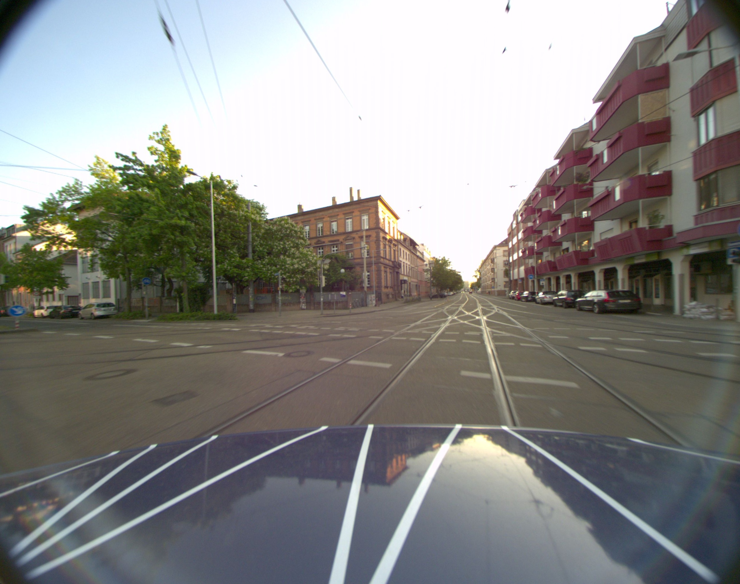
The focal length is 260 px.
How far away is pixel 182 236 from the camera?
19.4 m

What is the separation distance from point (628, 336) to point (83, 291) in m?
58.6

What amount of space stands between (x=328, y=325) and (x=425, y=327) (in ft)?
17.2

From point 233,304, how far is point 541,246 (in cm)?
3361

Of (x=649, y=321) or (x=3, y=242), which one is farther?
(x=3, y=242)

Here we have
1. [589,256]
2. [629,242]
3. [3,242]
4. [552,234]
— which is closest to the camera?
[629,242]

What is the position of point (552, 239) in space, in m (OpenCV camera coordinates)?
(19.63, -6.01, 28.16)

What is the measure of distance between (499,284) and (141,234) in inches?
3258

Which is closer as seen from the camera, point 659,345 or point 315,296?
point 659,345

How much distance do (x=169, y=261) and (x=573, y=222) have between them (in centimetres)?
3280

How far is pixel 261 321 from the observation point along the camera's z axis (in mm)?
18522

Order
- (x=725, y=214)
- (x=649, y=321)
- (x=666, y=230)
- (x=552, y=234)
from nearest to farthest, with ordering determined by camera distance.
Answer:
(x=725, y=214)
(x=649, y=321)
(x=666, y=230)
(x=552, y=234)

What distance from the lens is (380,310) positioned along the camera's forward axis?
26.1 m

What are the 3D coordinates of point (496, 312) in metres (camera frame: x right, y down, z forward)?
(9.21, 1.26, 19.15)

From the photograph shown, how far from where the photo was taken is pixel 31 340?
12069 mm

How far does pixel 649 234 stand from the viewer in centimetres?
1349

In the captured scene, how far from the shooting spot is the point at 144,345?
9525mm

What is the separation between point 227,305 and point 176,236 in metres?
7.72

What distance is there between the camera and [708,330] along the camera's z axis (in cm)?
951

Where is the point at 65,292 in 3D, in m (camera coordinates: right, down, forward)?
(-48.02, -0.40, 40.78)

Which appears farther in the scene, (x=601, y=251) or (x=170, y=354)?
(x=601, y=251)

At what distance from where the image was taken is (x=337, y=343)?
895cm

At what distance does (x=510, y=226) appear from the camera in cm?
5805
